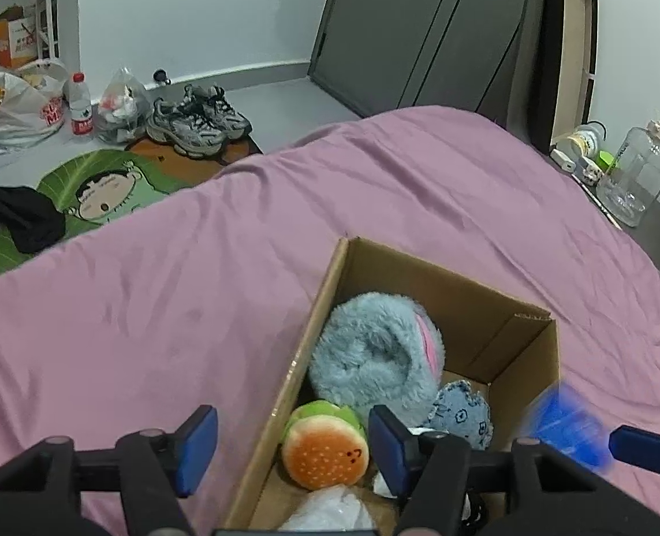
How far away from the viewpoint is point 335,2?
136.2 cm

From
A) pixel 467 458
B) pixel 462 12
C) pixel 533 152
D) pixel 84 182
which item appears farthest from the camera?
pixel 462 12

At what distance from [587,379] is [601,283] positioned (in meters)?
0.164

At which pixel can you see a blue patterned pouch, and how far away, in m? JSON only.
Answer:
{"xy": [463, 412], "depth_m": 0.253}

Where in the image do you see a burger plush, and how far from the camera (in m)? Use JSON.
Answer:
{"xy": [325, 456], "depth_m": 0.214}

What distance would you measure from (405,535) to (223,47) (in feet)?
4.797

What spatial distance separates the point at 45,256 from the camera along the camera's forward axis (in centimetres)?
29.3

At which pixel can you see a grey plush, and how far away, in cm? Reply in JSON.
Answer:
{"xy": [374, 354], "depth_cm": 24.5}

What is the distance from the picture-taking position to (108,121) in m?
1.005

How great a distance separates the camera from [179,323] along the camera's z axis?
0.953 ft

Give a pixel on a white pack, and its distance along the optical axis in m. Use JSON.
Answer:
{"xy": [334, 513], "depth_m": 0.192}

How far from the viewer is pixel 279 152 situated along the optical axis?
1.489ft

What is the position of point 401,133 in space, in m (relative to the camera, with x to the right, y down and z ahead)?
(0.095, -0.177, 0.540)

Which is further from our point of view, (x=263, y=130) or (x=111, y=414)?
(x=263, y=130)

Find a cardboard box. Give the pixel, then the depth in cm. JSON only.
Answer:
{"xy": [524, 343], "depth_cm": 27.2}

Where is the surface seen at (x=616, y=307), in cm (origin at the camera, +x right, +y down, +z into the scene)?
(35.2, 3.8, 44.1)

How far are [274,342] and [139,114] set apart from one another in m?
0.993

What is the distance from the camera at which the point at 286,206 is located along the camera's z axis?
1.256 feet

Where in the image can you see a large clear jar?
[637,175]

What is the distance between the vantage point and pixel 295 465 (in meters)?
0.215

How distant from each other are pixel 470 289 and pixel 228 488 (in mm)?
192

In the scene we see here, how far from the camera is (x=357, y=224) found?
0.397 m

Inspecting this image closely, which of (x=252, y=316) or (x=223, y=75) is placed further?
(x=223, y=75)
